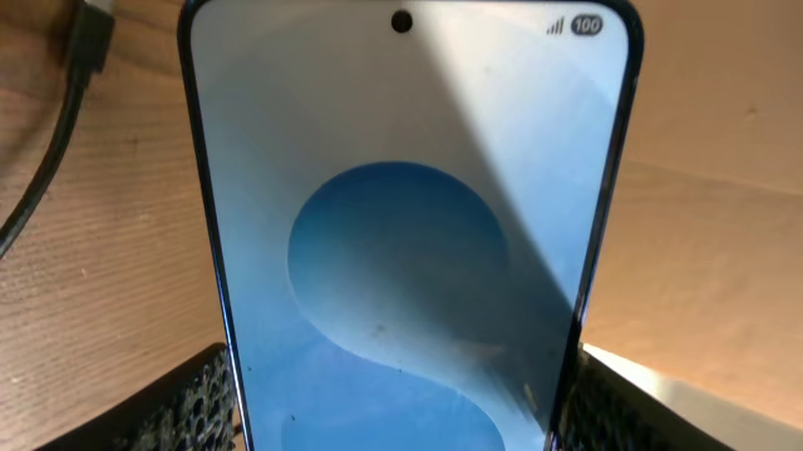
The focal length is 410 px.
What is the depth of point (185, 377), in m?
0.074
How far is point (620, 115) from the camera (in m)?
0.069
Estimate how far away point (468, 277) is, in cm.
8.2
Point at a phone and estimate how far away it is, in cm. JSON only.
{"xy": [410, 123], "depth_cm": 7.3}
